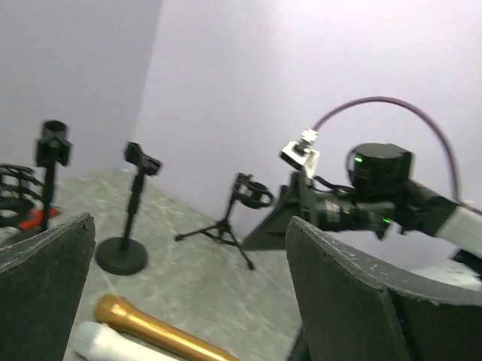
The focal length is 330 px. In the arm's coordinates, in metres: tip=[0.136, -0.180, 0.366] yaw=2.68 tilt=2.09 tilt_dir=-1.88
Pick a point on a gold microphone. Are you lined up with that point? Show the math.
Gold microphone: pixel (116, 312)
Spot straight below the gripper: below the image
Error right in the image: about -0.049 m
Error up in the image: about 0.257 m
Image right, in the arm's axes = (cos(yaw), sin(yaw)) = (cos(2.68), sin(2.68)) = (-0.895, 0.445)
Image up, in the arm's axes = (-sin(yaw), cos(yaw)) = (-0.445, -0.895)
Move = error right * image right + error up * image up = -0.049 * (-0.895, 0.445) + 0.257 * (-0.445, -0.895) = (-0.071, -0.252) m
Target = tip + move = (0.136, -0.180) + (-0.071, -0.252) = (0.065, -0.432) m
Length of the move = sqrt((-0.071)^2 + (-0.252)^2) = 0.262 m
Lined up (within 0.02 m)? 0.262 >= 0.02, so no
